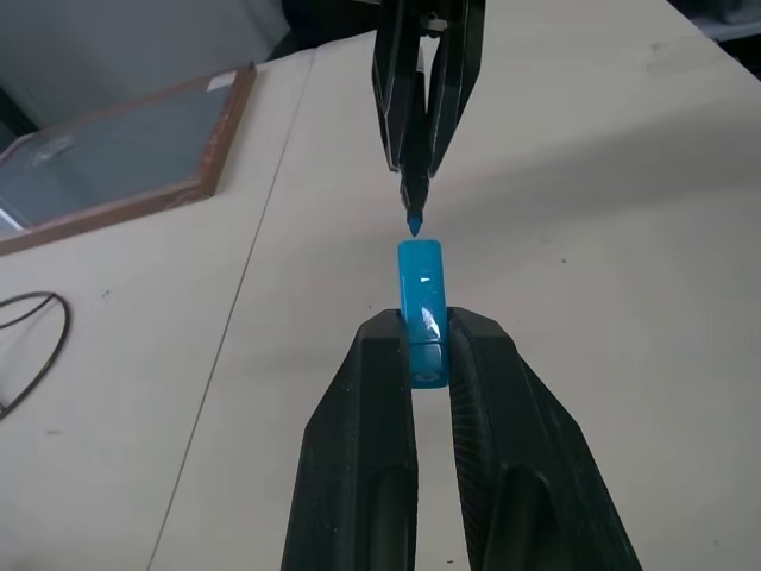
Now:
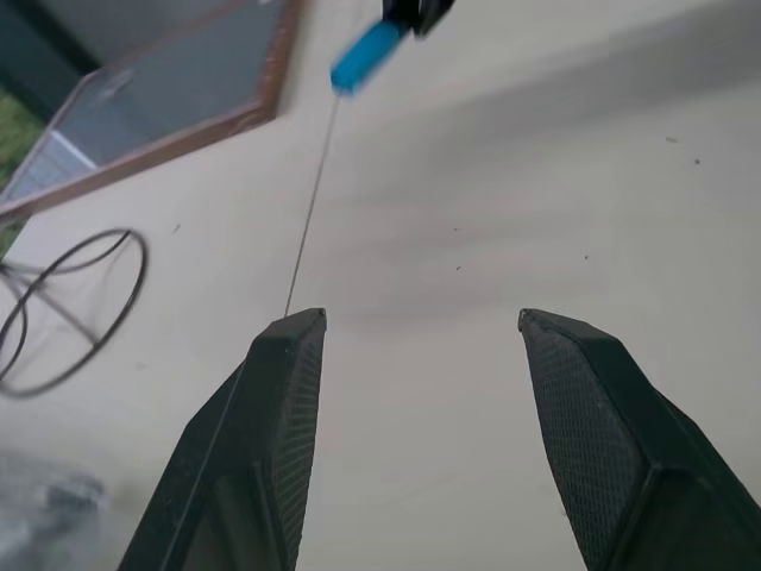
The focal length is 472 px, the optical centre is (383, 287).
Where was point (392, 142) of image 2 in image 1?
[320, 225]
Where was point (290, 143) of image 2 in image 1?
[226, 220]
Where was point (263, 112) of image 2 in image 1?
[201, 189]
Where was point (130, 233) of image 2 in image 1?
[54, 296]
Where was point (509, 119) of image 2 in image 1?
hidden
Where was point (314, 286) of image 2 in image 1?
[239, 354]
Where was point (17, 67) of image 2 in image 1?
out of view
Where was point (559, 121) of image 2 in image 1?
[460, 218]
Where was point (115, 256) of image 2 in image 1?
[37, 318]
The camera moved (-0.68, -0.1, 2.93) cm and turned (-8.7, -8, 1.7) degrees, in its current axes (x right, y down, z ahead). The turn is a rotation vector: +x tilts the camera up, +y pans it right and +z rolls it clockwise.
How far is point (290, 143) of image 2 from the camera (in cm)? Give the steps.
Match in image 1: (226, 220)
Lens distortion: small
Corrected for the turn = (226, 220) rotated by (8.7, 8, -1.7) degrees = (290, 152)
Disparity in y = 152 - 143 = 9 px, too small to triangulate
Depth ≈ 36.2 cm
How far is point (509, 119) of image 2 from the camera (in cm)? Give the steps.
Match in image 1: hidden, so can't triangulate
Depth ≈ 27.6 cm
